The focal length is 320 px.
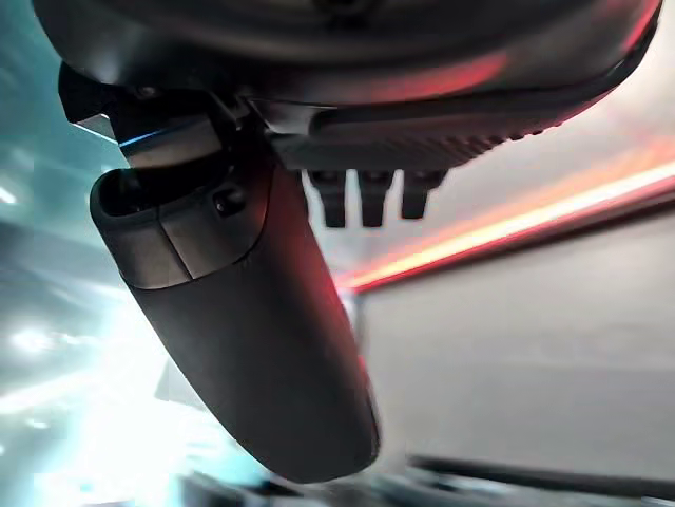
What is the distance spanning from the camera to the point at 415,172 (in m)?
0.096

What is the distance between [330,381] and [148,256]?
5.1 centimetres

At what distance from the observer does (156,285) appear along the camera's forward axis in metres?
0.064

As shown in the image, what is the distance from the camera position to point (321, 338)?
0.256 ft

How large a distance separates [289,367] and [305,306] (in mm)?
16

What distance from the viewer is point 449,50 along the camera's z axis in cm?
4.4

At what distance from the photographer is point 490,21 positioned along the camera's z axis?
4.1 cm

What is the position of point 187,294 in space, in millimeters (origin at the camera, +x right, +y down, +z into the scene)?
(-31, 6, 66)

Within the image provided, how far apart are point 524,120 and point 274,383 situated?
0.250 ft

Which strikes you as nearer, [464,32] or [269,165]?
[464,32]

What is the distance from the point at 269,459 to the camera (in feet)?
0.286

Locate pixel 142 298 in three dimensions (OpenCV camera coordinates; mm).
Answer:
(-40, 7, 66)

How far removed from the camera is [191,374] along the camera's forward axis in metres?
0.075

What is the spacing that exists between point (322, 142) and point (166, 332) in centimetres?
5.3

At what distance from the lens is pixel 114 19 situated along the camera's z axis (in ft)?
0.128

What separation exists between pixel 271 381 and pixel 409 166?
0.062 m

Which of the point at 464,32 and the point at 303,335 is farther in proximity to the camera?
the point at 303,335

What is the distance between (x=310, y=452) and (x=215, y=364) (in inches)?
1.57

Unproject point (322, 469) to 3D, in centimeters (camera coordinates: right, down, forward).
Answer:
(-0.4, 6.1, 9.4)

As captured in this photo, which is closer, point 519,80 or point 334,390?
point 519,80

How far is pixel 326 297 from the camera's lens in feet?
0.266
